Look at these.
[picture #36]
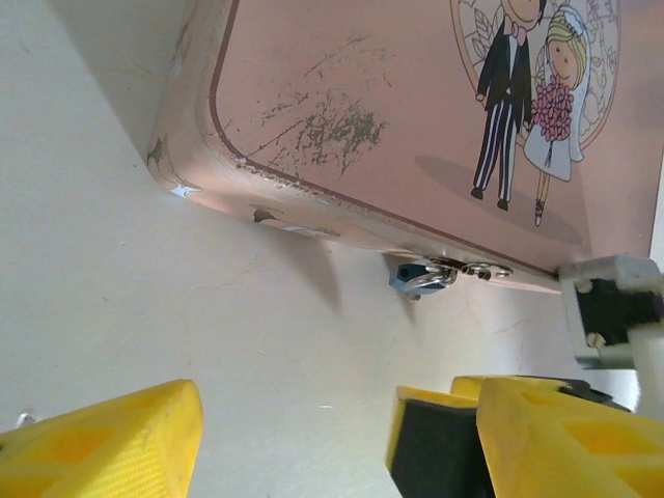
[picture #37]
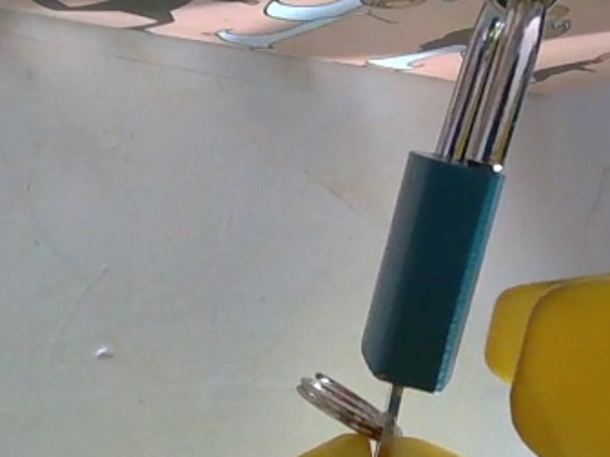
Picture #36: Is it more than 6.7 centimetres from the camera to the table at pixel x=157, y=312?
yes
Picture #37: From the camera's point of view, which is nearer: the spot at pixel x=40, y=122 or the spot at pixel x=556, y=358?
the spot at pixel x=556, y=358
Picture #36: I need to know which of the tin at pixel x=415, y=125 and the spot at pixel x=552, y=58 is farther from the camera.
the spot at pixel x=552, y=58
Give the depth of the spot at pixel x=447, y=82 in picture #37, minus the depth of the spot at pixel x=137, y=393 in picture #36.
7.9 centimetres
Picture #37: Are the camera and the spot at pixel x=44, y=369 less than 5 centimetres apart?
no
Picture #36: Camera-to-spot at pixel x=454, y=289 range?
26.4 centimetres
